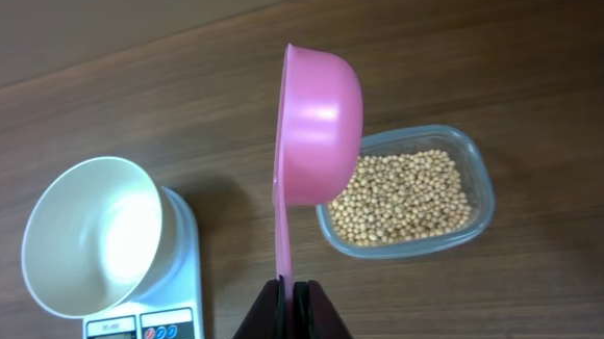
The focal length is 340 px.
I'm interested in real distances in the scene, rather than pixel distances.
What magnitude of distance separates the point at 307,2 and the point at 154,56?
0.854 ft

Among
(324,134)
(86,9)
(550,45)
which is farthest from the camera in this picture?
(86,9)

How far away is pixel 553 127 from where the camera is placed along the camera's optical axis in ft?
1.262

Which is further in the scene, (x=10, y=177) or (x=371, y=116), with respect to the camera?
(x=10, y=177)

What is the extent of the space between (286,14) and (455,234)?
398 millimetres

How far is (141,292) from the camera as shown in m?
0.339

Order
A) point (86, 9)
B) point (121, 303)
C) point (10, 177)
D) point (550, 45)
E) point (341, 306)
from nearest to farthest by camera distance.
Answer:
point (121, 303) → point (341, 306) → point (550, 45) → point (86, 9) → point (10, 177)

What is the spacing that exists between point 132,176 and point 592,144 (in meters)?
0.510

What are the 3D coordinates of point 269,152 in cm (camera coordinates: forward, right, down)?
(44.6, -4.4, -2.3)

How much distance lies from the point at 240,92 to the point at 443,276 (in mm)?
353

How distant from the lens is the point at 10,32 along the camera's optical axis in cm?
49.8

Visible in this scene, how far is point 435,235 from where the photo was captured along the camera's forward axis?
330 mm

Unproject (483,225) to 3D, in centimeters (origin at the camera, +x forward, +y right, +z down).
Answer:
(30.1, 16.1, 4.9)

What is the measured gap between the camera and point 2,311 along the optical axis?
0.451 meters

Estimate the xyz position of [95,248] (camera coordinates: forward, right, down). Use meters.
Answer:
(0.406, -0.255, 0.097)

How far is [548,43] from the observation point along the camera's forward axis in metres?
0.418

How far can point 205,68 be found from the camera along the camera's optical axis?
20.25 inches

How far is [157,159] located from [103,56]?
0.241 metres

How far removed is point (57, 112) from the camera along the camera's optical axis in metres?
0.550

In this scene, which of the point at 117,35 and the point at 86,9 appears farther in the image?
the point at 117,35

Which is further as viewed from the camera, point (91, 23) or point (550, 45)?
point (91, 23)

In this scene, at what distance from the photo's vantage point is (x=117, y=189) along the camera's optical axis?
402 mm

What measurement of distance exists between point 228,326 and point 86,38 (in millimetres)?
492
